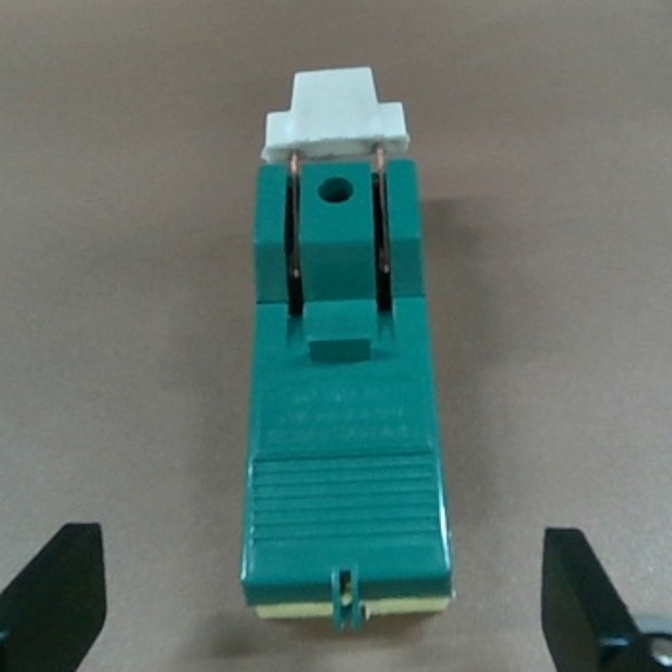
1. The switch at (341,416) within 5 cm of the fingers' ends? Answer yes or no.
Yes
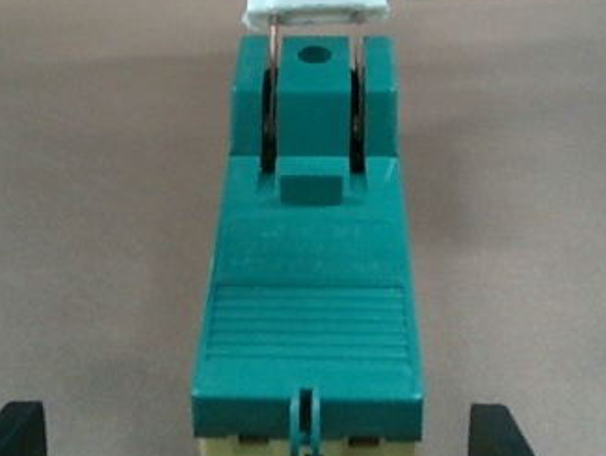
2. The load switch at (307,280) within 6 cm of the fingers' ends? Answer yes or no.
Yes
